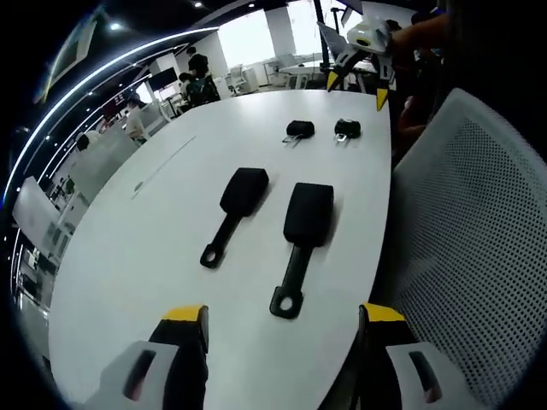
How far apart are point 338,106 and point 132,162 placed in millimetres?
843

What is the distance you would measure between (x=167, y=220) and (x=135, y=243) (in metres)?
0.095

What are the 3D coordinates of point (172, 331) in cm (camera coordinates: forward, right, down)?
(6.3, -5.4, 5.5)

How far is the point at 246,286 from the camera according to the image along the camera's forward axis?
19.4 cm

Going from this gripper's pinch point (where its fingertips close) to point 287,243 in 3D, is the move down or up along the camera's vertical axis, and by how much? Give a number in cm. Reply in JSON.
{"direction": "up", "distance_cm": 2.8}

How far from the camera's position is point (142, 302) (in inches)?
7.63

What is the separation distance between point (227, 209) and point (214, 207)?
1.72 inches

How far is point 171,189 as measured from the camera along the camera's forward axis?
13.51 inches

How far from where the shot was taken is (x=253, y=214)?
0.838ft

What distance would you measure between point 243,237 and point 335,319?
15.1 centimetres

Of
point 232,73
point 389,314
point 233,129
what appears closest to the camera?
point 389,314

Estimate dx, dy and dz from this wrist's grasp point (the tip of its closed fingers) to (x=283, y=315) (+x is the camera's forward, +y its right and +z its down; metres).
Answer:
(0.050, -0.004, 0.040)

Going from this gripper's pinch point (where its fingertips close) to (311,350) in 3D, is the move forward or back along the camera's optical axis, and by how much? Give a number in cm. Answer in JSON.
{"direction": "forward", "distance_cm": 2.6}

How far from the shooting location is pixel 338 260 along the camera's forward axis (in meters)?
0.194

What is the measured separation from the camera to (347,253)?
0.197 metres

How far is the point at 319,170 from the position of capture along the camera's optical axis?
288 mm

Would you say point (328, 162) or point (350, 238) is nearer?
point (350, 238)

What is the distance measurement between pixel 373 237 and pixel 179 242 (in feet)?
0.910

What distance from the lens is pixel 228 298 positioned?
188 millimetres

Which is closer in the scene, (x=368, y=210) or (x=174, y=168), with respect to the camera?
(x=368, y=210)

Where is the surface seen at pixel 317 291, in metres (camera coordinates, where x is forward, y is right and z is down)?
(0.178, 0.035, 0.077)

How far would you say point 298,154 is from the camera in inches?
12.77

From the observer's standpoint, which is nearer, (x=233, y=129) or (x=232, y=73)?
(x=233, y=129)

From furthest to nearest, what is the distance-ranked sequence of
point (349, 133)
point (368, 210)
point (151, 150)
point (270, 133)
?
point (151, 150)
point (270, 133)
point (349, 133)
point (368, 210)

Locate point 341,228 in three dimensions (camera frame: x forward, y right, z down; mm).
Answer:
(218, 71, 13)

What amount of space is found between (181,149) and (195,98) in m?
2.747

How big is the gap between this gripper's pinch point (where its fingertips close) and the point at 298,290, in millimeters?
67
